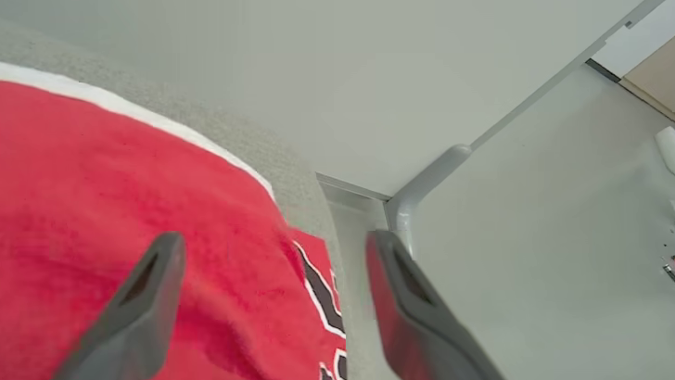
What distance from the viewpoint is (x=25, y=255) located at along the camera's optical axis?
103 mm

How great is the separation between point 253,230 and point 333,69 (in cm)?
49.7

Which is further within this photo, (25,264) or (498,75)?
(498,75)

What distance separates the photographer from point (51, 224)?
11.0cm

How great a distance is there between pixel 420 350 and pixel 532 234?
4.422 feet

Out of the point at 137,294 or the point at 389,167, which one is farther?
the point at 389,167

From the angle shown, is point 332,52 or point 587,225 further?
point 587,225

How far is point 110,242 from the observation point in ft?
0.392

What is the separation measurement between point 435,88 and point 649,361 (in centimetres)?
109.3

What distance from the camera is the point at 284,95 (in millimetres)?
647

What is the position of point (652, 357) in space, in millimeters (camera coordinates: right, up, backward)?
(827, -446, -1328)

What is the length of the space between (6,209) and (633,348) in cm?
152.5

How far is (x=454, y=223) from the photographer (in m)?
1.125

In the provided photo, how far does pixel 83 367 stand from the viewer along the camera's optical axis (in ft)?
0.214

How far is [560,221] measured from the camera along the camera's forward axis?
147.6cm

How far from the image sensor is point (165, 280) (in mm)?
89

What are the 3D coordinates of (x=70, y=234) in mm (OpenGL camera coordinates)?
(-71, -12, -113)
